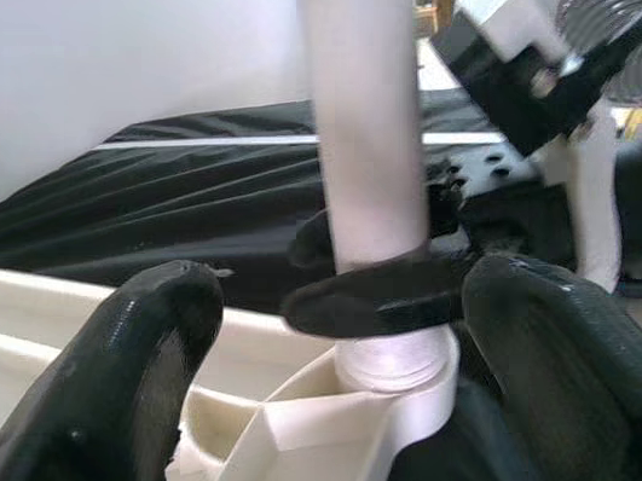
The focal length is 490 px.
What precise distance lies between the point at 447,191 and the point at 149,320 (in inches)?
5.03

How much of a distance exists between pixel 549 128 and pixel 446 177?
0.150ft

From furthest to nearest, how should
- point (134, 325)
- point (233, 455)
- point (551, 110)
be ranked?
point (233, 455) → point (551, 110) → point (134, 325)

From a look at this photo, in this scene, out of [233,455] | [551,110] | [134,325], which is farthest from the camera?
[233,455]

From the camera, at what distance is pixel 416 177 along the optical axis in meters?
0.172

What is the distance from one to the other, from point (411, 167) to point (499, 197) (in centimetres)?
3.3

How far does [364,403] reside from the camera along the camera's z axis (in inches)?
8.11

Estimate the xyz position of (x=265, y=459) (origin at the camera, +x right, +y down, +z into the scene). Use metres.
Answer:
(-0.025, 0.098, 0.209)

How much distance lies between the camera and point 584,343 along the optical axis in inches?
2.59

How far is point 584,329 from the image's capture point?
6.7cm

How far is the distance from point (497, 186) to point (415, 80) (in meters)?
0.046

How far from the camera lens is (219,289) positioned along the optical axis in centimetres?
9.7

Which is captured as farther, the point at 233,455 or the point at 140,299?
the point at 233,455

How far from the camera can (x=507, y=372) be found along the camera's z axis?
84mm

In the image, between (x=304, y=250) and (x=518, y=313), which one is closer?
(x=518, y=313)

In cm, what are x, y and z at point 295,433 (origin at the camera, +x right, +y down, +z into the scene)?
(-1.2, 8.8, 21.6)

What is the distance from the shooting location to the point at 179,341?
75mm

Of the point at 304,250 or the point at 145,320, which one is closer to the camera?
the point at 145,320

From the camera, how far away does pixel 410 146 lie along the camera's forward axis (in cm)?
16.9

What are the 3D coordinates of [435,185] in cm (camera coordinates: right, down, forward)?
(4.1, -2.0, 17.7)

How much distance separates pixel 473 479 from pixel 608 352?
0.169 metres

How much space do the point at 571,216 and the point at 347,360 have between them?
104mm

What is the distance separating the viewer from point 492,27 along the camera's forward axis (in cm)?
13.1
